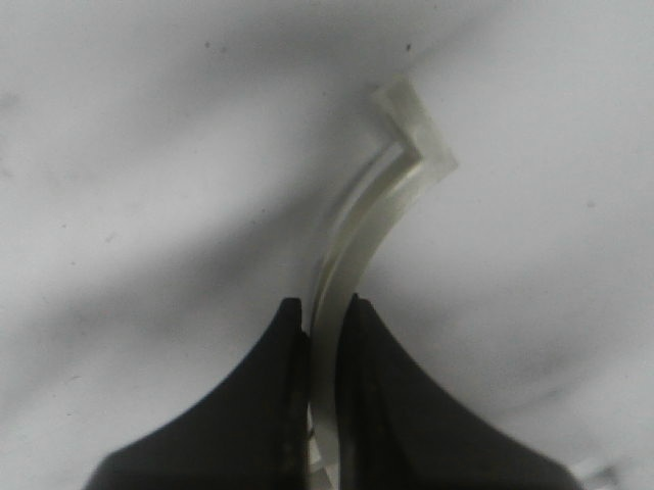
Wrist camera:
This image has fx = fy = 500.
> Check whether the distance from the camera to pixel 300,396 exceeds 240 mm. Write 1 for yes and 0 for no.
0
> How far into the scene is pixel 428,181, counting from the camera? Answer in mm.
122 mm.
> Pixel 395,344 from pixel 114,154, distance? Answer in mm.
76 mm.
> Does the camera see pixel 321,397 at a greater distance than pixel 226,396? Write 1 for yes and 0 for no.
1
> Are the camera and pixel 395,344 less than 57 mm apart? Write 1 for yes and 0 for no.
0
